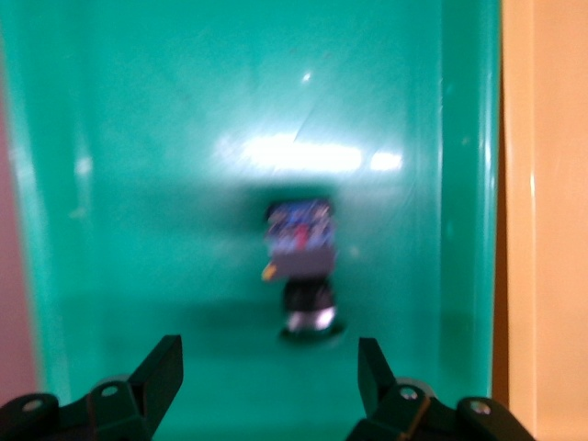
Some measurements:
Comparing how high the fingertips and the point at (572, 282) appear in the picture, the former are lower.
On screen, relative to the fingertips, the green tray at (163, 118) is higher.
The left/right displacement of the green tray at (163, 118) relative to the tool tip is 0.06 m left.
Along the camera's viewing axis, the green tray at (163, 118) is 0.20 m out.
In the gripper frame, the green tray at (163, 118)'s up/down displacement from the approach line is 0.11 m up.
